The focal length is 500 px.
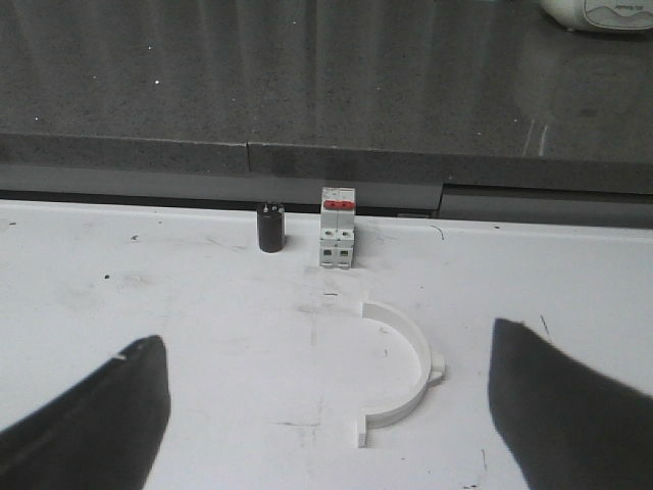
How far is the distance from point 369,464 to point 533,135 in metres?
0.406

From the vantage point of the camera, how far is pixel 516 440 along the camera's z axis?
4.15 inches

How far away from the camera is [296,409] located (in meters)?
0.412

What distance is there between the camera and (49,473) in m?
0.069

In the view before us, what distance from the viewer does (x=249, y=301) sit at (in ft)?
1.650

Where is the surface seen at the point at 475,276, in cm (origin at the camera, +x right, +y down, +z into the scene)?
(16.3, 4.6, 54.0)

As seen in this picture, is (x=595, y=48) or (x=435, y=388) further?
(x=595, y=48)

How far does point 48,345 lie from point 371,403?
29.2cm

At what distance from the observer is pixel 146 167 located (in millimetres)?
579

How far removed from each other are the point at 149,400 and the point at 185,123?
0.524 metres

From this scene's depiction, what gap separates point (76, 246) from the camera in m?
0.559

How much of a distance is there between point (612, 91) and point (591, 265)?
27.4 cm

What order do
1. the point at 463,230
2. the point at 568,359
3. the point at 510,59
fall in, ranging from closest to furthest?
the point at 568,359, the point at 463,230, the point at 510,59

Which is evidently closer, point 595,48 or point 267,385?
point 267,385

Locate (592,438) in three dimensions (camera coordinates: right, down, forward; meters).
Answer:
(0.041, 0.032, 0.078)

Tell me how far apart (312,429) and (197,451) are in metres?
0.089

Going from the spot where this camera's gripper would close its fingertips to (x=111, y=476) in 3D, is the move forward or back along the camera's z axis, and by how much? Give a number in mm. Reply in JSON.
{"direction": "back", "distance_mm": 27}

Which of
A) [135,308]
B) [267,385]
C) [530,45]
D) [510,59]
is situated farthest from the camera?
[530,45]

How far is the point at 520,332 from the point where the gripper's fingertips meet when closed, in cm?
4.2

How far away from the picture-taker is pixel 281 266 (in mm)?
543

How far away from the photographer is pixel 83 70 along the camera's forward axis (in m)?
0.693

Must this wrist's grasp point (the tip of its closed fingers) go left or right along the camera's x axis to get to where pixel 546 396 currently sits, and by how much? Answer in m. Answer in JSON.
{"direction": "right", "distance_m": 0.038}

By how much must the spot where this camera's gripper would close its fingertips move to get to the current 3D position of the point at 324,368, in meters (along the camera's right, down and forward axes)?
(-0.002, 0.087, 0.328)

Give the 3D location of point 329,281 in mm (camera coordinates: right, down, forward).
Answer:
(6, 50, 527)

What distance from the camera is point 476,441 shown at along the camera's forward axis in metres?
0.395

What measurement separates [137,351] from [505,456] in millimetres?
365

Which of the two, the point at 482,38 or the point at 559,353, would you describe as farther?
the point at 482,38
